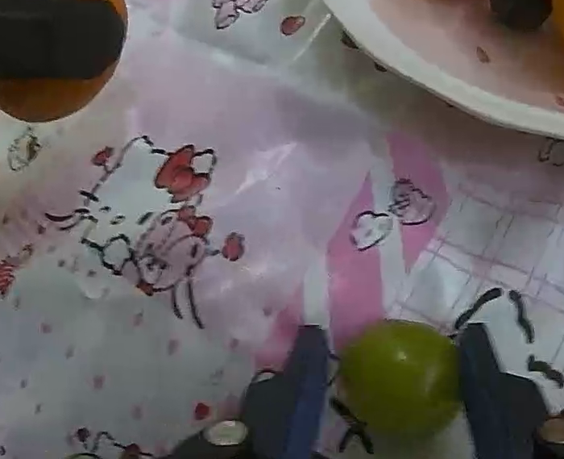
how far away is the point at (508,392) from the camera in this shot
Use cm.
In camera coordinates, the point at (508,392) has a depth of 8.7 centimeters.
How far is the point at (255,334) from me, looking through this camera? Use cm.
The distance between the lens and the point at (255,334) is 14.2 centimeters.
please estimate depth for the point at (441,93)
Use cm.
The point at (441,93) appears at a camera distance of 12.2 centimeters.
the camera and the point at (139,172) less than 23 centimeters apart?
Yes.
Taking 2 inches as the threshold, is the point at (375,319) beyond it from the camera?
Yes.
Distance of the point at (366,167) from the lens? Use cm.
The distance between the lens and the point at (366,167) is 15.1 centimeters.
